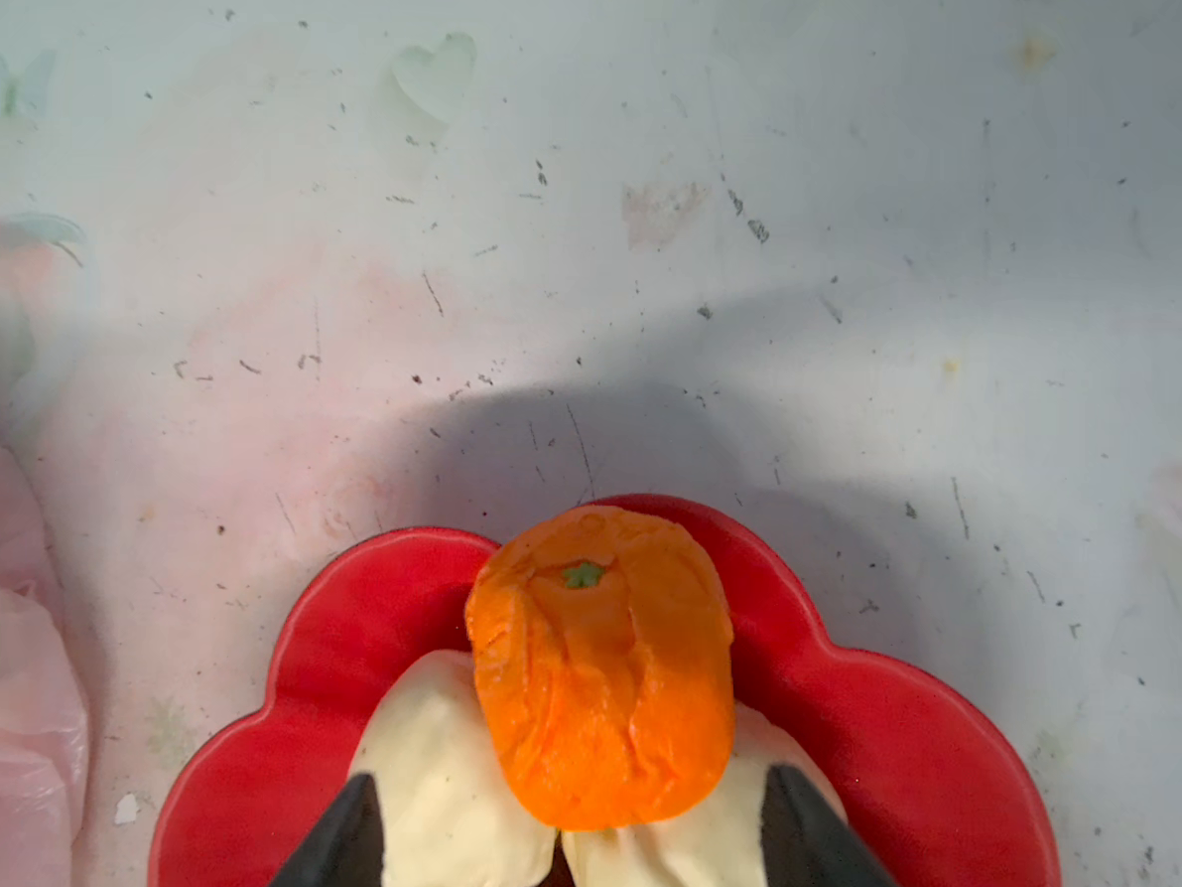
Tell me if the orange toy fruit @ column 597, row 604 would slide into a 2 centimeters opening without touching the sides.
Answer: no
